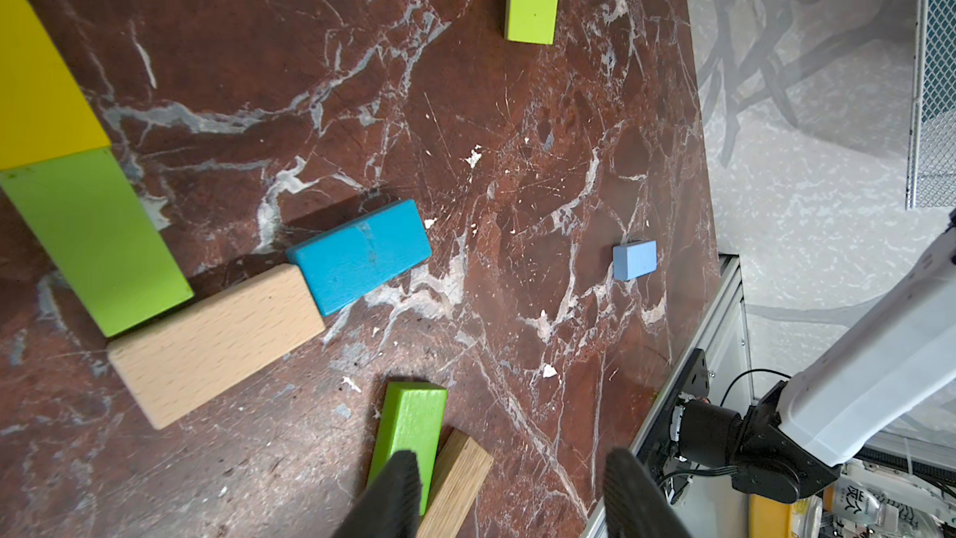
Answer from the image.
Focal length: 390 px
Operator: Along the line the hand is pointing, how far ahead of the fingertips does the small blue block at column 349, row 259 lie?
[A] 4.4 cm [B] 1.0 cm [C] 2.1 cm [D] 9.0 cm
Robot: D
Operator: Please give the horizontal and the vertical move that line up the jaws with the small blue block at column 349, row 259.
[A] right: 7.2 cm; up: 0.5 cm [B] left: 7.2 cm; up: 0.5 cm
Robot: B
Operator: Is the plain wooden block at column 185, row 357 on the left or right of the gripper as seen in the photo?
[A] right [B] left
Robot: B
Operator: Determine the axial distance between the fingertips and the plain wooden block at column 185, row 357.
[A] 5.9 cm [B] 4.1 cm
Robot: B
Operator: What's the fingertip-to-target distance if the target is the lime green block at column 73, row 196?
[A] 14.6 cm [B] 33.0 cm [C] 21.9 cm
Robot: A
